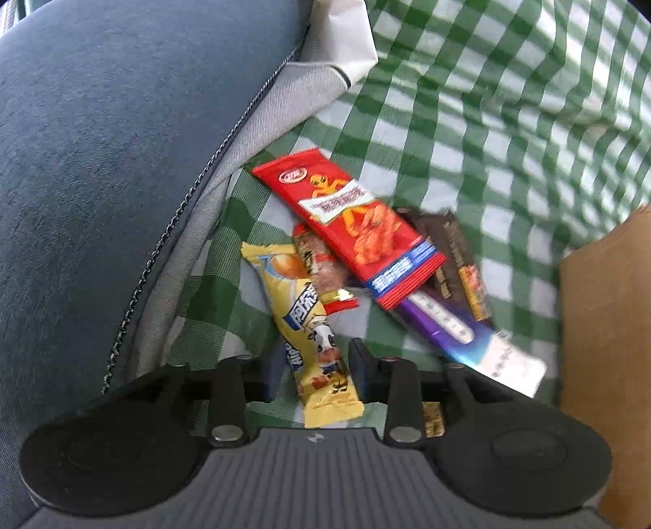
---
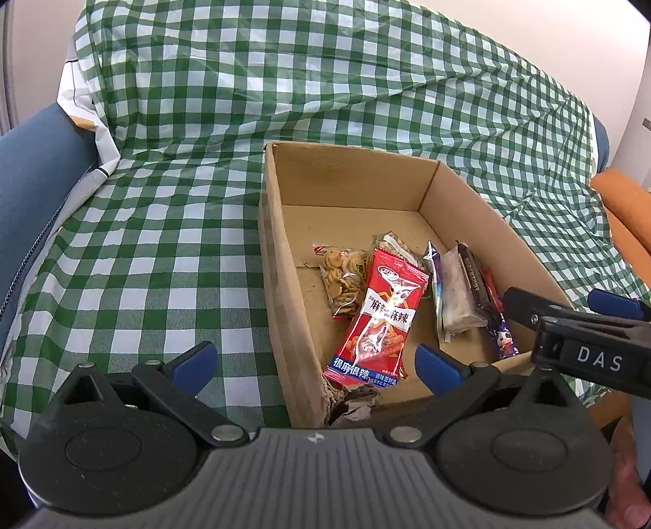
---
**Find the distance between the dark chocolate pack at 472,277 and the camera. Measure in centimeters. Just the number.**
31.5

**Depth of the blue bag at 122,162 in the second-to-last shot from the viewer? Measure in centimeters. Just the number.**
10.3

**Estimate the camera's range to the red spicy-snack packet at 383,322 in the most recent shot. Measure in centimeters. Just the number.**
27.4

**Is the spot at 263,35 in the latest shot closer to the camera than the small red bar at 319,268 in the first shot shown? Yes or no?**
No

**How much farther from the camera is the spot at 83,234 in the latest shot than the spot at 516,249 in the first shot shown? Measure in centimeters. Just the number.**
11.1

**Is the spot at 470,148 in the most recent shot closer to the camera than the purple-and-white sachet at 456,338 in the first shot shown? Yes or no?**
No

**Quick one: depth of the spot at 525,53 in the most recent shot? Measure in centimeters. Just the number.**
69.6

